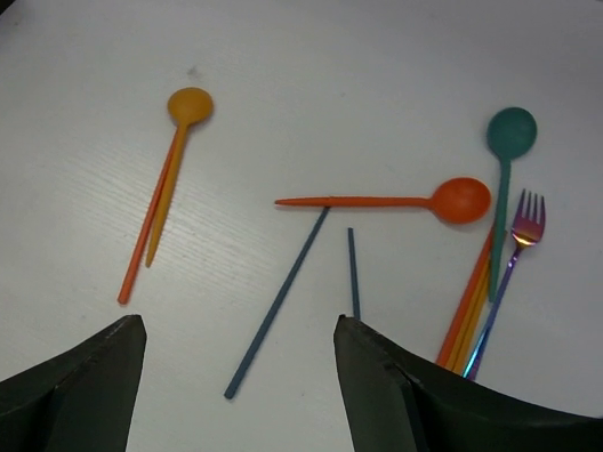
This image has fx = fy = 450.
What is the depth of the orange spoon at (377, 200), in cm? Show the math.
Physical span ~ 17.1 cm
Edge pixels: (278, 200), (490, 200)
Apparent span = 490 - 278 = 212 px
Distance from the camera = focal length * physical span / apparent span = 450 * 17.1 / 212 = 36.3 cm
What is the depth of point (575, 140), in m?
0.39
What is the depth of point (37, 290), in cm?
36.6
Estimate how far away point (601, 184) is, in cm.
38.1
